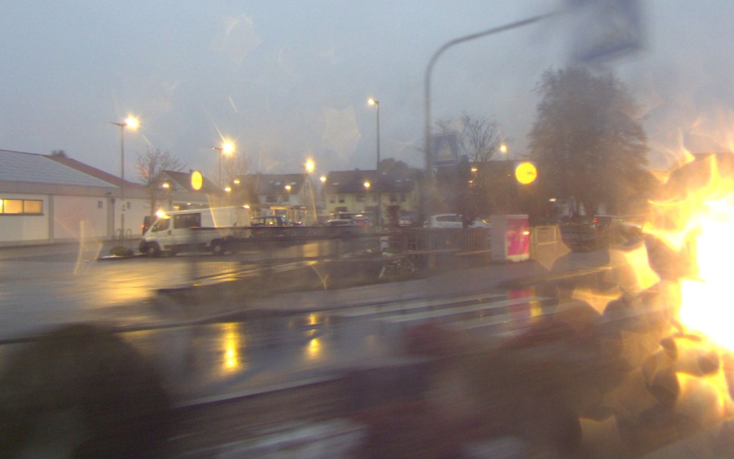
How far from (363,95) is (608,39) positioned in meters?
20.4

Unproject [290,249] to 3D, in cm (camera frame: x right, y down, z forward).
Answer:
(-193, 47, 1515)

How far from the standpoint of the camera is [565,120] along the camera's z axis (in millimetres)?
5424

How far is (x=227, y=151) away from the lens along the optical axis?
40.8 m

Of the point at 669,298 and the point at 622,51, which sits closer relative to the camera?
the point at 622,51

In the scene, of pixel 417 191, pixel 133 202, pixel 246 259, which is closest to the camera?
pixel 246 259

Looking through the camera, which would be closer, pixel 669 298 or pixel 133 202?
pixel 669 298

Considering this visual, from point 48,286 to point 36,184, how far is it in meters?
31.3

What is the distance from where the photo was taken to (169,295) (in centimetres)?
1016

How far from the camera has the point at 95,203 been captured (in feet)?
146

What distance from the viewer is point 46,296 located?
1067cm

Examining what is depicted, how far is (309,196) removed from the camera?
2242 inches

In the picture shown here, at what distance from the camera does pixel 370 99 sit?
82.6 feet

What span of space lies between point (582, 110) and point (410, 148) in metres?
9.82

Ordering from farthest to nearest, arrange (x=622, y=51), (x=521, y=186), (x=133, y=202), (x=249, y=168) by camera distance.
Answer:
1. (x=521, y=186)
2. (x=133, y=202)
3. (x=249, y=168)
4. (x=622, y=51)

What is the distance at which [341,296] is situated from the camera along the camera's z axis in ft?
37.3

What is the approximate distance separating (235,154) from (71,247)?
1353 centimetres

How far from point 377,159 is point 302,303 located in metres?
15.6

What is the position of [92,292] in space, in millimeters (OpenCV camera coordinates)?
(-5027, 1105, 10943)

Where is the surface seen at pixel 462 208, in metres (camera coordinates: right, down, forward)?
(5.12, -1.12, 32.47)

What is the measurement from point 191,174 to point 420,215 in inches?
1906

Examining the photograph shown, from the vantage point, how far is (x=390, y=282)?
13.4 metres

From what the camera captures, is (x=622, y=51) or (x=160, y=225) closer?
(x=622, y=51)
